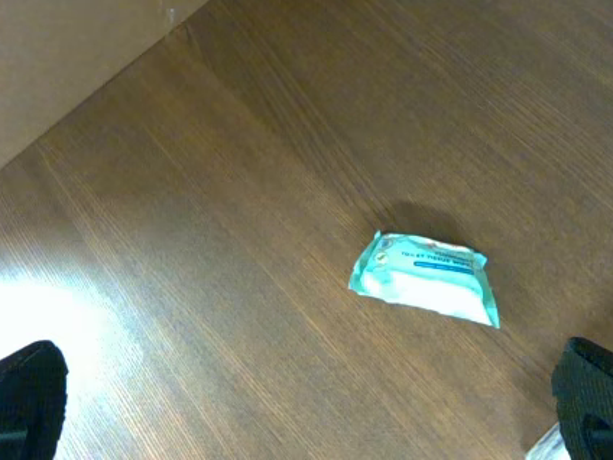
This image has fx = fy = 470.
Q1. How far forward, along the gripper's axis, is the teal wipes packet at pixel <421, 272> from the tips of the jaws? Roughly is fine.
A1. It's 0.25 m.

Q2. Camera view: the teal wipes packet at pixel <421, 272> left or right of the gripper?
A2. Confirmed: right.

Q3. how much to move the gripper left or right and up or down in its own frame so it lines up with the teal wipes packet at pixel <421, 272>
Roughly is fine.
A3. You'd move 0.08 m right and 0.15 m down.

